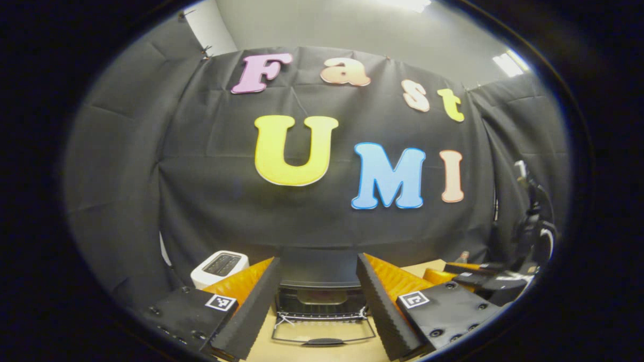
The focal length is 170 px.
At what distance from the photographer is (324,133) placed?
0.684m

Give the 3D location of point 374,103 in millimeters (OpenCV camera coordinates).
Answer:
(251, -418, 705)

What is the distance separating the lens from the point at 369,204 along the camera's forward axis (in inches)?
27.36

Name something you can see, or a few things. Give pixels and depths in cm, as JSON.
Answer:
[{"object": "oven", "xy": [318, 286], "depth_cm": 33.5}]

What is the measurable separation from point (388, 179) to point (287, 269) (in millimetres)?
556

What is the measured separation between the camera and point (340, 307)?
0.389 m

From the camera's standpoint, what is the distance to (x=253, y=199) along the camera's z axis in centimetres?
64.4

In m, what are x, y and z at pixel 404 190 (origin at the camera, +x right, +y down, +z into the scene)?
(0.373, 0.048, 0.705)

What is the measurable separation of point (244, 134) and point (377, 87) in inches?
27.07

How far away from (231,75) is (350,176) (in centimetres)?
85.5

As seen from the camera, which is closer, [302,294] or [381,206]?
[302,294]

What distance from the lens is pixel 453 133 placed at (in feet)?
2.466

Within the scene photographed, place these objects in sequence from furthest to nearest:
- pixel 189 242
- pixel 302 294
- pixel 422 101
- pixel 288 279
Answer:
pixel 422 101, pixel 189 242, pixel 302 294, pixel 288 279

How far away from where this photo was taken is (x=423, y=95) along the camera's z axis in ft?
2.437

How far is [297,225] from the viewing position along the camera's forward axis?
0.663 metres

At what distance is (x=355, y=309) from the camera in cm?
37.4

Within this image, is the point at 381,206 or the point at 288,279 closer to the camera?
the point at 288,279

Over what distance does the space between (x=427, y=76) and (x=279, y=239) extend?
53.74 inches
